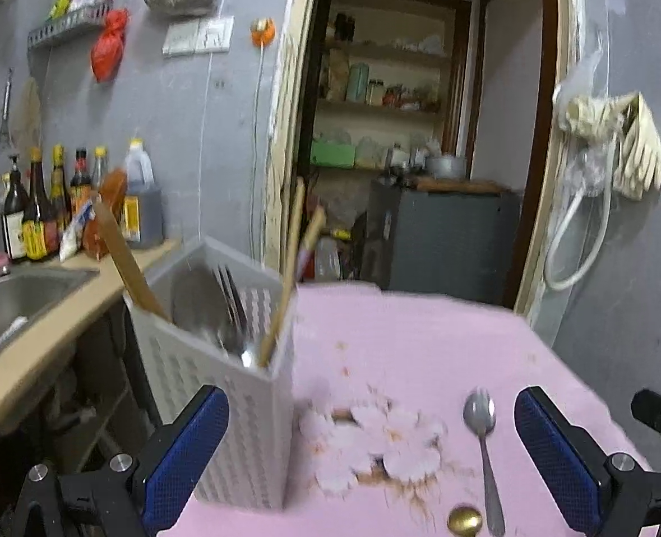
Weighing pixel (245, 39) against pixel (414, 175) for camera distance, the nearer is pixel (245, 39).
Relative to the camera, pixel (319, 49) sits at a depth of 56 inches.
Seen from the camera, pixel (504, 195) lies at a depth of 45 inches.
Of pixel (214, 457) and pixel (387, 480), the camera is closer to pixel (214, 457).
